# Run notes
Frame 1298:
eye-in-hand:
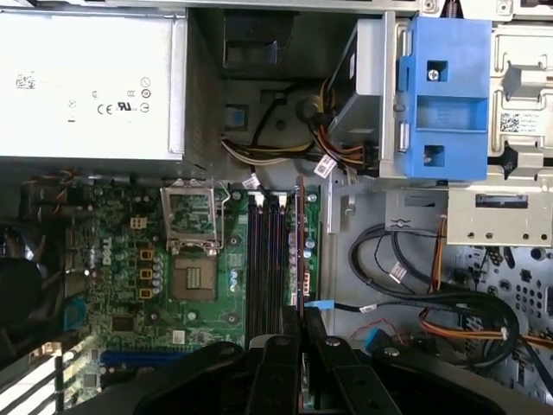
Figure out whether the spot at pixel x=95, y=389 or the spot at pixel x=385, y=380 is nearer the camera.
The spot at pixel x=385, y=380.

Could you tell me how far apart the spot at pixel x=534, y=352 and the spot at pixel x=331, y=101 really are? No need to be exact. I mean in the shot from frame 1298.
24 centimeters.

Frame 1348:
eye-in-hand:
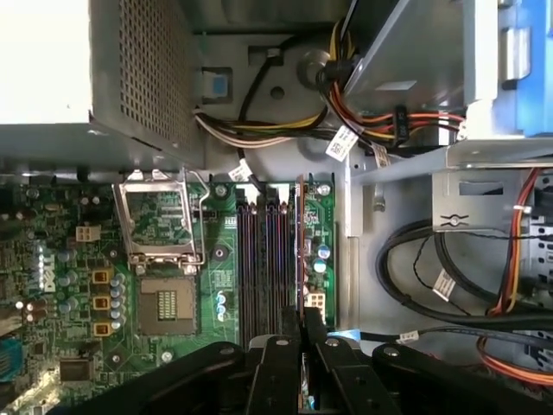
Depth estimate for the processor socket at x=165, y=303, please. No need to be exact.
24 centimeters.

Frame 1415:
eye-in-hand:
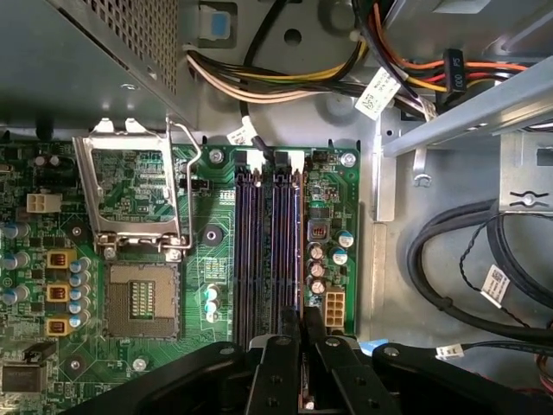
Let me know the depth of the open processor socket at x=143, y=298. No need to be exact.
19 centimeters.

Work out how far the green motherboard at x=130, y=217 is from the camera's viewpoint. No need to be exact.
19 centimeters.

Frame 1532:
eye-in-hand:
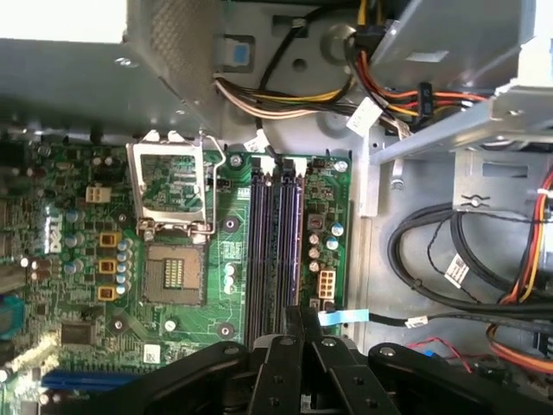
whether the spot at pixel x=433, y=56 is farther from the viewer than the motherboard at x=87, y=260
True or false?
False.

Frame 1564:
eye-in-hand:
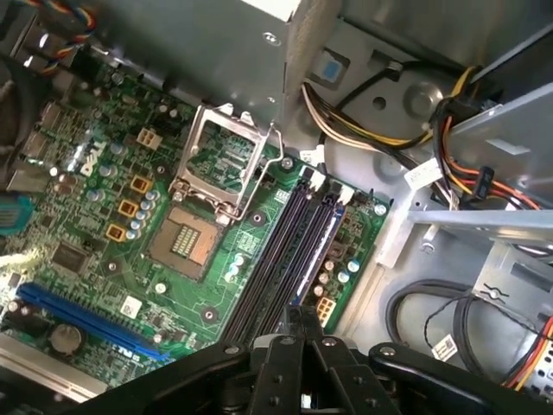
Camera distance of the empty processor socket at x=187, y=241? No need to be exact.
24 centimeters.

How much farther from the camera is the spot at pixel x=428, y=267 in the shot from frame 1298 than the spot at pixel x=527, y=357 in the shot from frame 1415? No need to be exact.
14 centimeters.

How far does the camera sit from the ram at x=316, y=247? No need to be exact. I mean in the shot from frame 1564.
23 centimeters.

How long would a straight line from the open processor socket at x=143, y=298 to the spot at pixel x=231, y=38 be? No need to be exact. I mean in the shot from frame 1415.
15 centimeters.

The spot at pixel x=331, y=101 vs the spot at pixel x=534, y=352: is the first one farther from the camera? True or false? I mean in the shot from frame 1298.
True.

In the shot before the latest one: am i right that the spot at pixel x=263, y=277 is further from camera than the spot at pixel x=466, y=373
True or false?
True.

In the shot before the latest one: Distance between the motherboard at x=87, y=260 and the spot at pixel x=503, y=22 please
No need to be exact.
27 centimeters.

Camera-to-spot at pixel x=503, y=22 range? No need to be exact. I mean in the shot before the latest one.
14 centimeters.

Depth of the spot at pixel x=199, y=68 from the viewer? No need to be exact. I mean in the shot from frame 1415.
17 centimeters.

